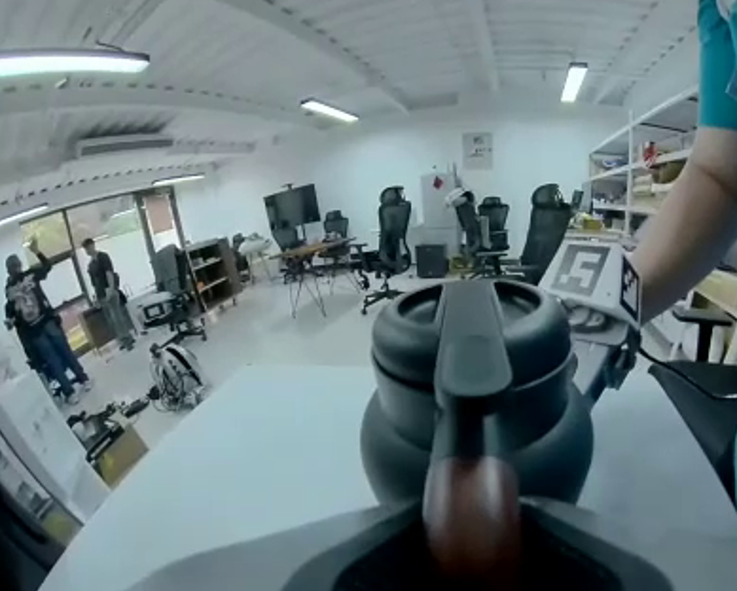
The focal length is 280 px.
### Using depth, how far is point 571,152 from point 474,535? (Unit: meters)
5.00 metres

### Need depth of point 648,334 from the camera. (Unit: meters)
1.61 metres

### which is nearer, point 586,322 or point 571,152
point 586,322

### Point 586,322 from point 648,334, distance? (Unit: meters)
2.49 metres

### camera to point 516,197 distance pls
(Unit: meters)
3.96 metres

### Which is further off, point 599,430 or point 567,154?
point 567,154

